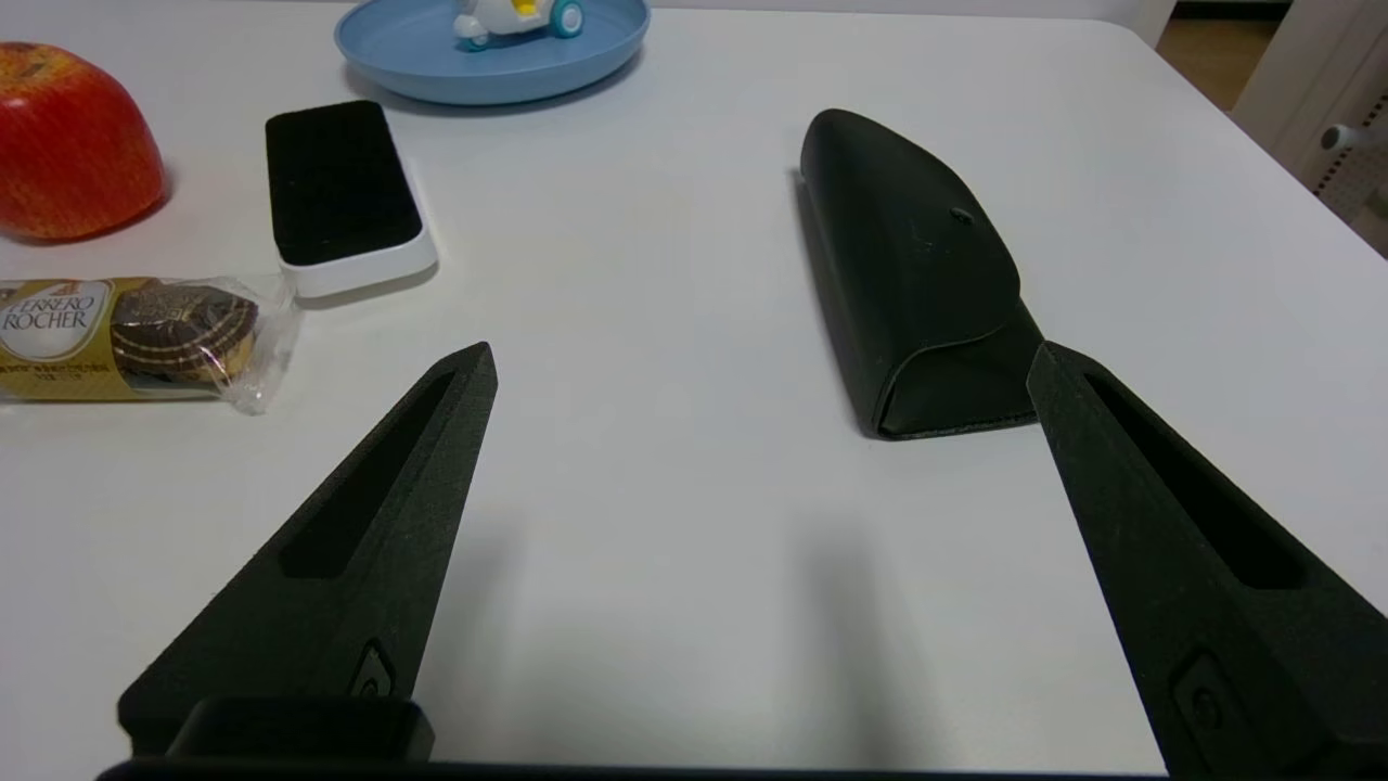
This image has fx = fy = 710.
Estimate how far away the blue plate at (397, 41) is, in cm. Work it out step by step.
Actual size ≈ 18.0 cm
Opposite edges: (342, 52), (634, 52)
Apparent size = 634 - 342 = 292 px
Distance from the camera = focal length × actual size / apparent size = 710 × 18.0 / 292 = 43.8 cm
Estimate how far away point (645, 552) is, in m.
0.210
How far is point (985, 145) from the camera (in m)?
0.390
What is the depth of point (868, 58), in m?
0.478
